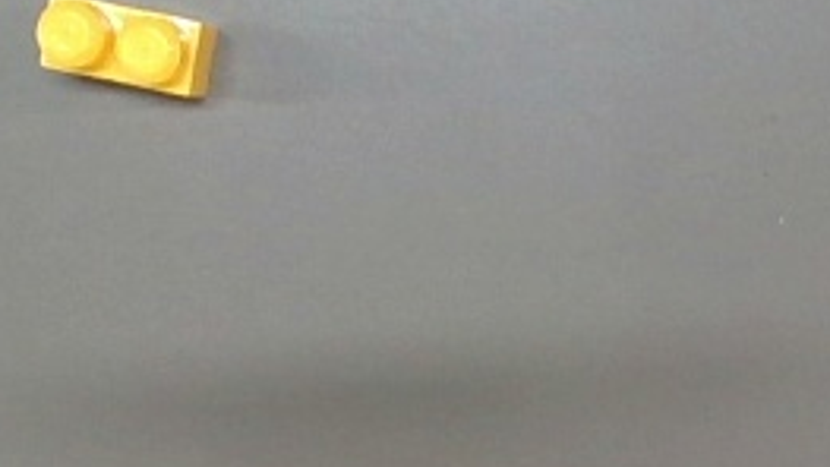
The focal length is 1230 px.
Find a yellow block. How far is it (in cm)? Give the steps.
Pixel: (112, 42)
Edges: (40, 27), (210, 63)
Apparent size = sqrt((210 - 40)^2 + (63 - 27)^2) = 174 px
True size ≈ 6.7 cm
Distance from the camera = focal length * true size / apparent size = 1230 * 6.7 / 174 = 47.4 cm
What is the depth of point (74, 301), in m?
0.553
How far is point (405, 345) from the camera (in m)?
0.558
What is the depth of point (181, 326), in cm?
55.6
